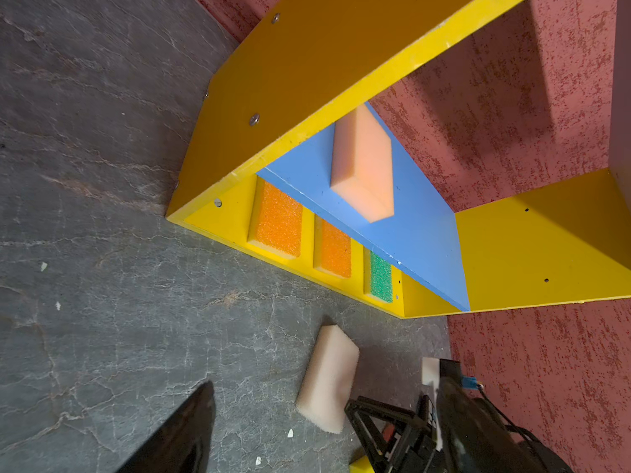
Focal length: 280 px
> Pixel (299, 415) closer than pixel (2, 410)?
no
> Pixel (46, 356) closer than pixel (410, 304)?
yes
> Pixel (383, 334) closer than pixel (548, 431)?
yes
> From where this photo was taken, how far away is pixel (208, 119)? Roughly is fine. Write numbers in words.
thirty-one centimetres
